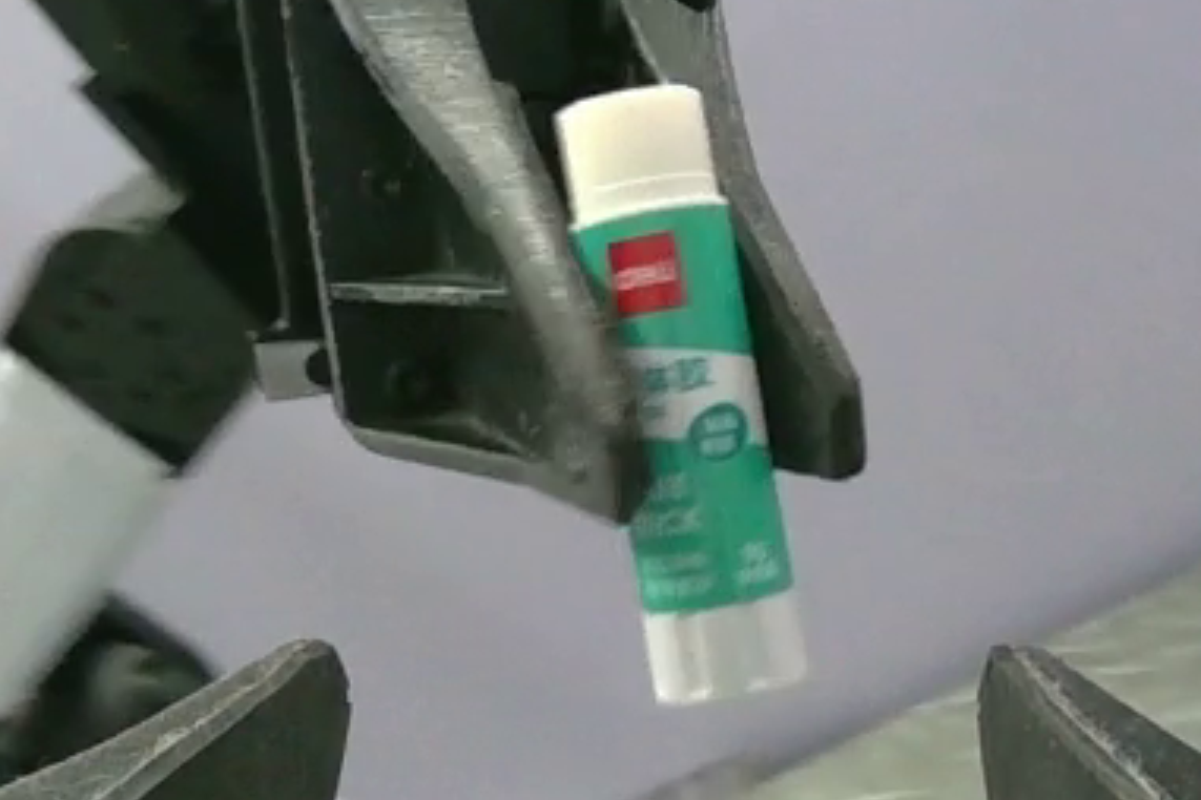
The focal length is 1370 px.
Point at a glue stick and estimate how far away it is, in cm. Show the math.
Position in the image: (650, 215)
Endpoints: (630, 93), (734, 695)
Size in the image = √((734 - 630)² + (695 - 93)²) = 611 px
Actual size ≈ 7.3 cm
Distance from the camera = focal length × actual size / size in the image = 1370 × 7.3 / 611 = 16.4 cm
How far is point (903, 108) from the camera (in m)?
0.698
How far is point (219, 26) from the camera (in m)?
0.276
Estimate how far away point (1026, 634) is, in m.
0.862
